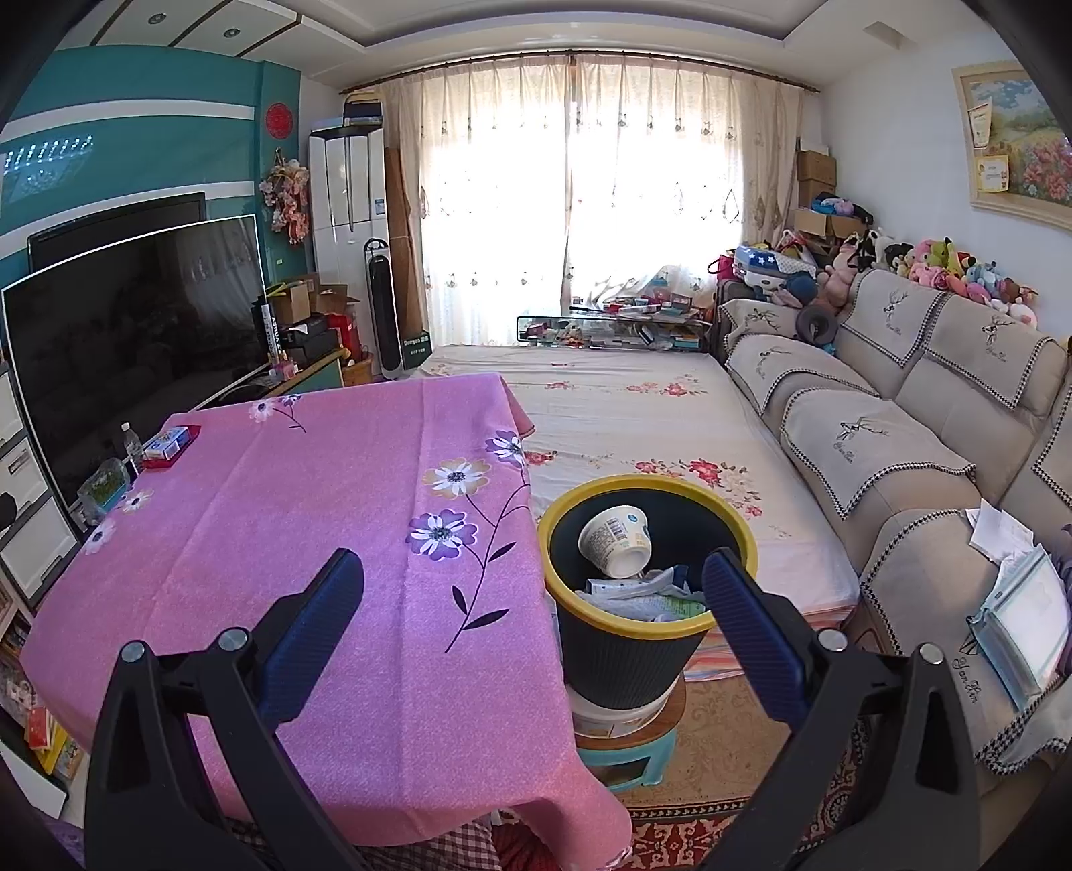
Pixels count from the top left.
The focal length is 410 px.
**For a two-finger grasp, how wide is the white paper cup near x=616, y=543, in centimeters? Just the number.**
8.7

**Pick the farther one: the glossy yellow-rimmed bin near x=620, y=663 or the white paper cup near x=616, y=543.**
white paper cup

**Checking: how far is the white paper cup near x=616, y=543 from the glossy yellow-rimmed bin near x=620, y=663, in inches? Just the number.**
5.6

